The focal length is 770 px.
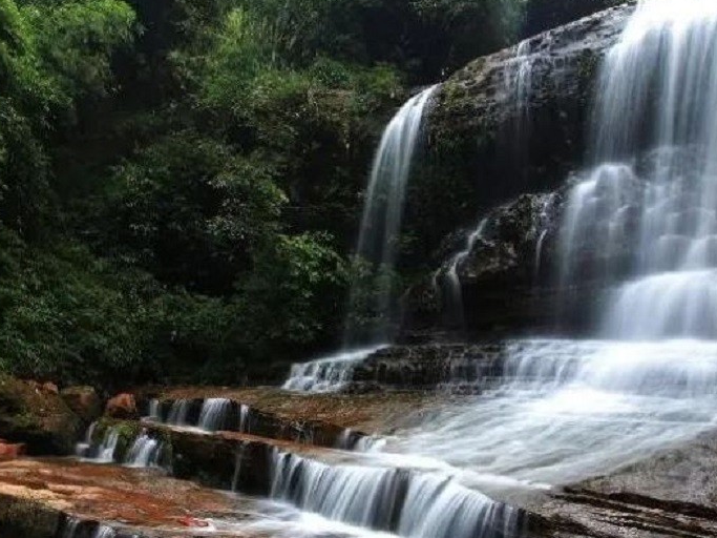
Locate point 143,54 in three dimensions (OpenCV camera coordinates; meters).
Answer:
(-5.13, -5.12, 18.42)

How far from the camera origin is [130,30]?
56.8 feet

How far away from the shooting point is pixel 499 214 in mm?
13238

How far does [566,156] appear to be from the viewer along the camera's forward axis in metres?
13.8

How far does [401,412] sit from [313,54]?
1284cm

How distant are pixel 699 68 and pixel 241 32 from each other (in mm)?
10584

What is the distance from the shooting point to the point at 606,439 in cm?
643

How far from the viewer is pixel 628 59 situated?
1308cm

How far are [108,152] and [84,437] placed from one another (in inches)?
334

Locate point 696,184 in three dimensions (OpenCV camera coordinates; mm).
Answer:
(5243, -1310, 11844)

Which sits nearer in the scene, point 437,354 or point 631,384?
point 631,384

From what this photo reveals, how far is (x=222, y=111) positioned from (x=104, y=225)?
3369mm

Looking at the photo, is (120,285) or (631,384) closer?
(631,384)

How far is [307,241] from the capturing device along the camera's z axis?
12.8 meters

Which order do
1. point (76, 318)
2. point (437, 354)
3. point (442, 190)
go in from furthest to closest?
point (442, 190) → point (76, 318) → point (437, 354)

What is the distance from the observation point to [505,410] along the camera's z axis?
26.5 ft

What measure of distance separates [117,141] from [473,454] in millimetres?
12954

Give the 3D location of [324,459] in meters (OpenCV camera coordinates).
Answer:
(-0.29, 1.67, 6.75)

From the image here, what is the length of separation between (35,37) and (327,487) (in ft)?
38.8

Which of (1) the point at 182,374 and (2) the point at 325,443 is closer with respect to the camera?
(2) the point at 325,443

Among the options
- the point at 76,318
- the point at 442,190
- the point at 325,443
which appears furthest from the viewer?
the point at 442,190

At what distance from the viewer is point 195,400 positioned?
33.6 feet

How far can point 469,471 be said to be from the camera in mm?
5952
